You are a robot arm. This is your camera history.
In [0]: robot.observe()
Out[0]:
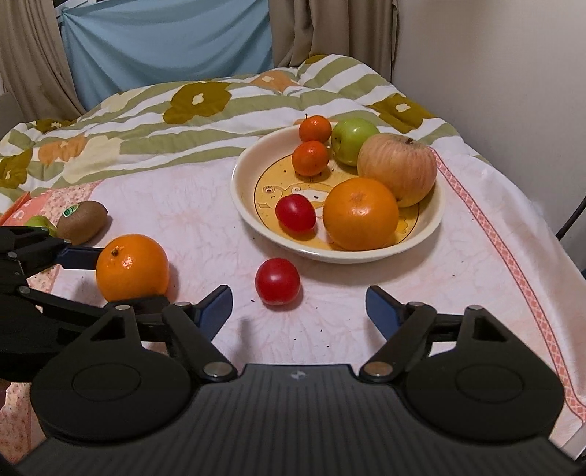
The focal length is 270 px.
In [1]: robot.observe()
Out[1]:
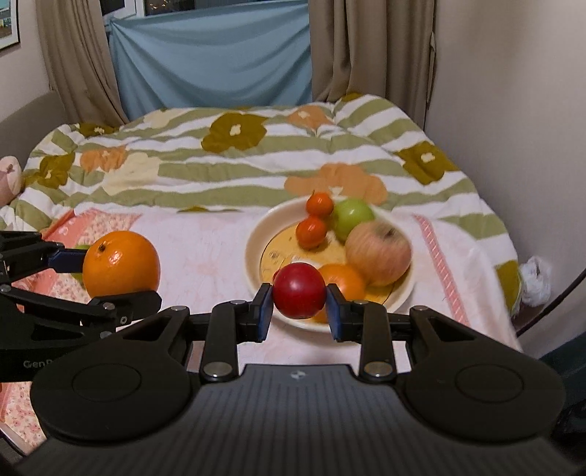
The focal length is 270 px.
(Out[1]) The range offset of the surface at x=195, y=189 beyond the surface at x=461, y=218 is 6.6 inches.
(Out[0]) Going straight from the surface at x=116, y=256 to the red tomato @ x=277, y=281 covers 4.5 inches.
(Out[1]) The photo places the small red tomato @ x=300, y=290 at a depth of 5.2 inches.
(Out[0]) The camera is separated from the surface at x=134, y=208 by 10.3 inches.
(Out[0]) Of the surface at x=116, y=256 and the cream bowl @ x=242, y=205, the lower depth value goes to the surface at x=116, y=256.
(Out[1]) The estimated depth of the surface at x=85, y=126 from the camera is 42.4 inches.
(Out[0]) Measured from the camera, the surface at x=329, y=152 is 12.0 inches away.
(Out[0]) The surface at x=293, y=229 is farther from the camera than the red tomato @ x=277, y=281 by 1.6 inches.
